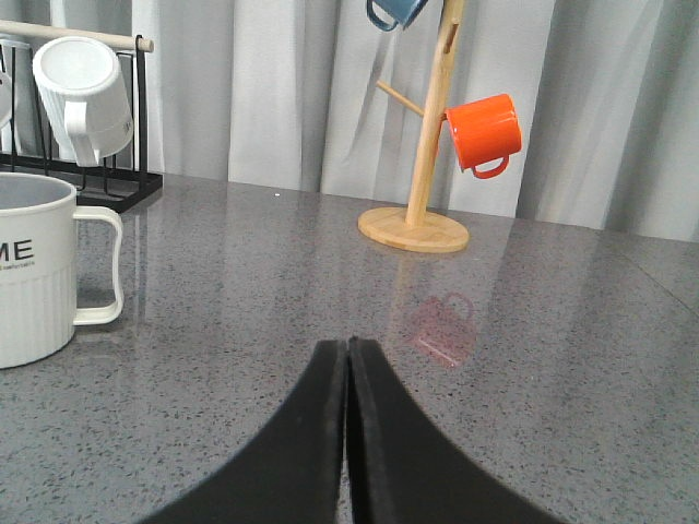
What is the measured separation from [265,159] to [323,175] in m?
0.085

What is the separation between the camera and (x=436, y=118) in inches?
23.15

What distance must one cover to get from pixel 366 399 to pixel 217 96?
2.399 feet

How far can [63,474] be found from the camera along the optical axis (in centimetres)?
24.6

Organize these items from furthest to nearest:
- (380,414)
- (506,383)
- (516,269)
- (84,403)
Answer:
(516,269)
(506,383)
(84,403)
(380,414)

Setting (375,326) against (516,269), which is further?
(516,269)

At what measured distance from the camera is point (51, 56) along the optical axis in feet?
1.730

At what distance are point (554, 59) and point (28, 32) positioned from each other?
24.82 inches

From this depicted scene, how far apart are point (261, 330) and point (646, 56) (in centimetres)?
60.7

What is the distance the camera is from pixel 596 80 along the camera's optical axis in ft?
2.281

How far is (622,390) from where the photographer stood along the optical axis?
0.377 m

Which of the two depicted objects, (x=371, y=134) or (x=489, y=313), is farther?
(x=371, y=134)

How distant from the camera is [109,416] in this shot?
0.284m

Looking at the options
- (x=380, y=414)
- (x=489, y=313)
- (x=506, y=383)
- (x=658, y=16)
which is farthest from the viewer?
(x=658, y=16)

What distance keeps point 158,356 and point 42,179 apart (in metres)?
0.132

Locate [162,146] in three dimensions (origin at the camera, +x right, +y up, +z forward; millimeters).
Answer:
(-258, 144, 758)

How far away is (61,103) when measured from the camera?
50.5 centimetres

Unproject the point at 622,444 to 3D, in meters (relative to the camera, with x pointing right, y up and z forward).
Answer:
(0.163, -0.115, 0.320)

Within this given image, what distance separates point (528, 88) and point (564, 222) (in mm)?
199

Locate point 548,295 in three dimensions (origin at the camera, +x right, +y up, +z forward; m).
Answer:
(0.197, -0.045, 0.524)

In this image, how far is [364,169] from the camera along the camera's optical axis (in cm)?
75.4

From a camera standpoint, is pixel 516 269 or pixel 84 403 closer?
pixel 84 403

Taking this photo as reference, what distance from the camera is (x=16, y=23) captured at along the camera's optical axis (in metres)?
0.601
